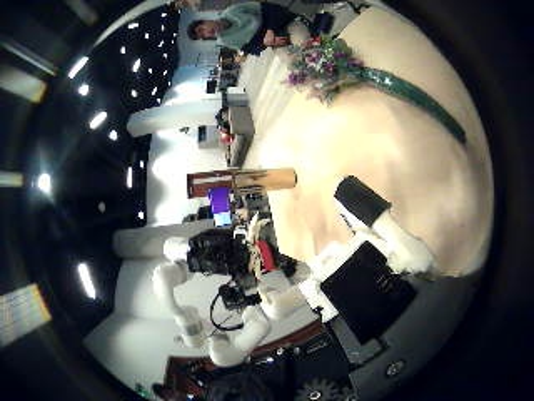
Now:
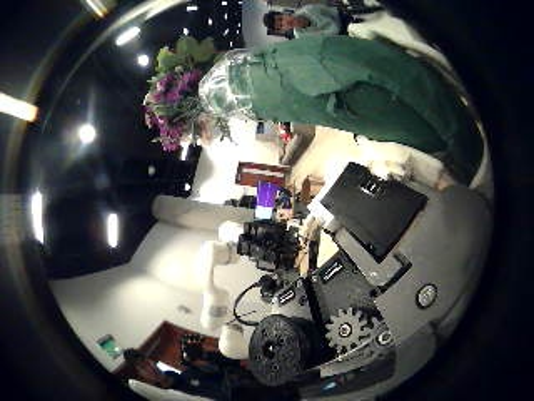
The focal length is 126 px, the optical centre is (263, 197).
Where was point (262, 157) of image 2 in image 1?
[210, 165]
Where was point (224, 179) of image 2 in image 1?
[177, 197]
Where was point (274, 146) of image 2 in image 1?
[219, 150]
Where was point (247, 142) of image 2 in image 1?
[191, 153]
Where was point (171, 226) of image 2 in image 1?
[137, 261]
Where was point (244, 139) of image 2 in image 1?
[187, 151]
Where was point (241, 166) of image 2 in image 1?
[190, 178]
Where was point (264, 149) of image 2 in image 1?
[209, 156]
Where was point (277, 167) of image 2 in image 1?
[227, 171]
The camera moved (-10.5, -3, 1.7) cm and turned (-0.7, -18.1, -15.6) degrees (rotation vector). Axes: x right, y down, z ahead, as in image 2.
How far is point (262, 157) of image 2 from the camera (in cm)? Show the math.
In image 1: (210, 165)
Lens distortion: small
Corrected for the turn = (210, 165) rotated by (0.7, 18.1, 15.6) degrees = (262, 158)
Shift in y = 158 - 157 = 1 px, too small to triangulate
Estimated depth ~ 460.7 cm
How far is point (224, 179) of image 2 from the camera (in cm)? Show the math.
In image 1: (177, 197)
Lens distortion: too large to triangulate
Estimated depth ~ 438.3 cm
